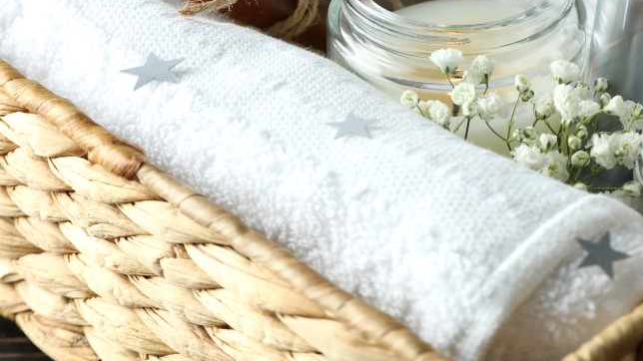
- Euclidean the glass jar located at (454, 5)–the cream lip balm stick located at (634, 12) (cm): 6.4
